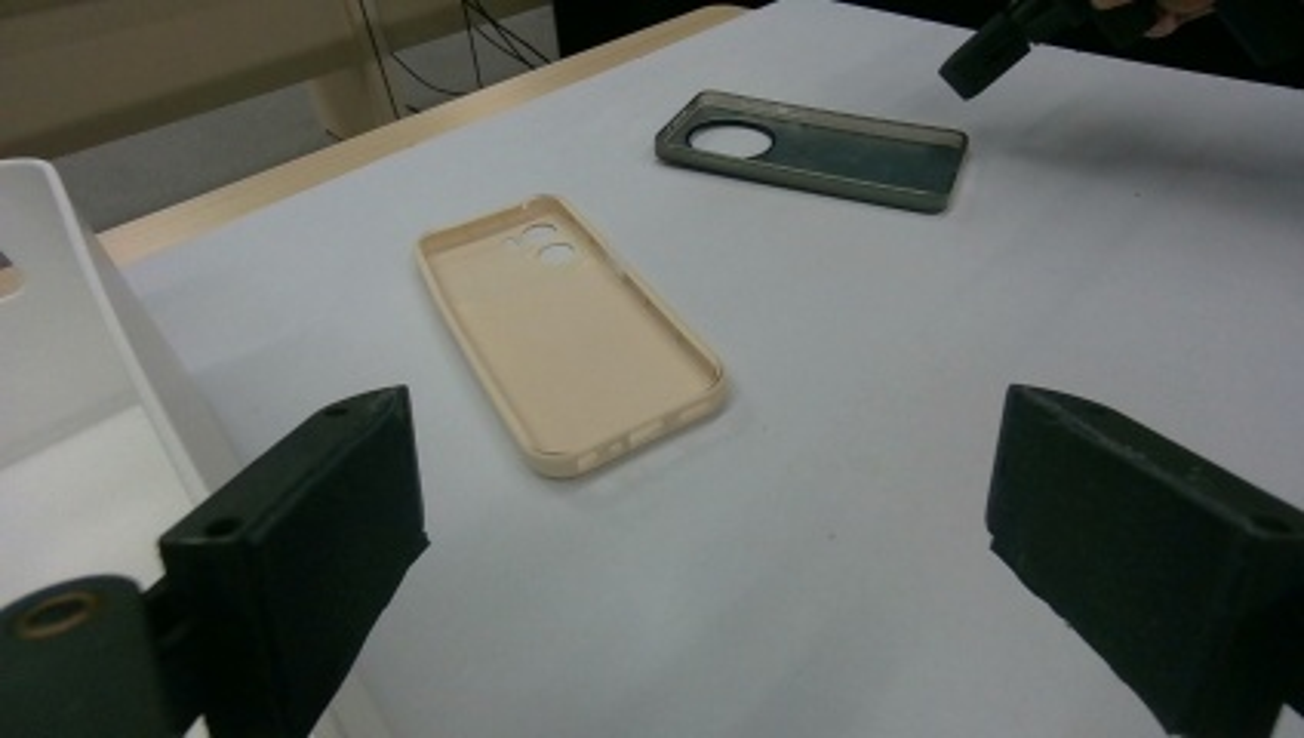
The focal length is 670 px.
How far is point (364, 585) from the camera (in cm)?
7.8
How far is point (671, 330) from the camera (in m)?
0.281
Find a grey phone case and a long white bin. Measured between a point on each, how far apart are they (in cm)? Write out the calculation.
Grey phone case: pixel (816, 146), depth ~ 39.3 cm
Long white bin: pixel (59, 309), depth ~ 23.4 cm
Gap in the image plane ~ 32.6 cm
Depth gap = 39.3 - 23.4 = 15.9 cm
Distance = sqrt(gap in the image plane**2 + depth gap**2) = sqrt(32.6**2 + 15.9**2) = 36.3 cm
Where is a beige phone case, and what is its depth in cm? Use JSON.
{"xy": [570, 330], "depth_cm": 28.6}
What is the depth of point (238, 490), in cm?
6.7
